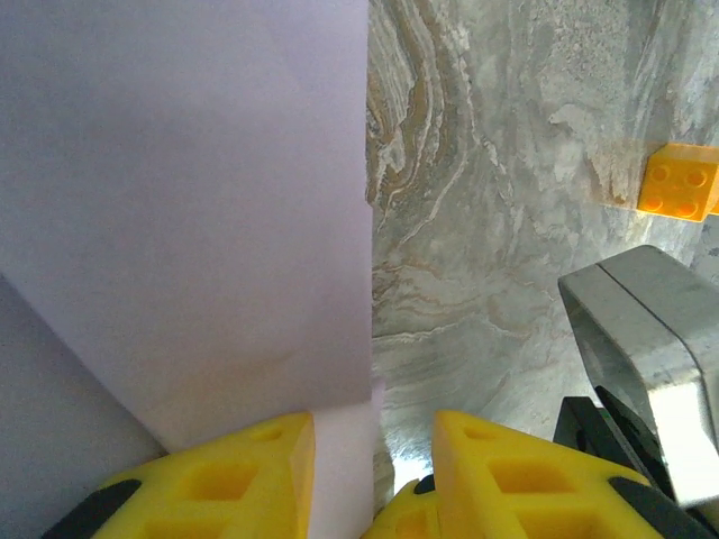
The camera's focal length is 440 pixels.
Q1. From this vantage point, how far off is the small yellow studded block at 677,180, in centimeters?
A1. 23.2 centimeters.

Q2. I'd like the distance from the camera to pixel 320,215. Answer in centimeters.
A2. 8.3 centimeters.

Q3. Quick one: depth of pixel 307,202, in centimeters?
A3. 8.0 centimeters.

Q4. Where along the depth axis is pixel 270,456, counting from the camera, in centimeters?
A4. 7.0 centimeters.

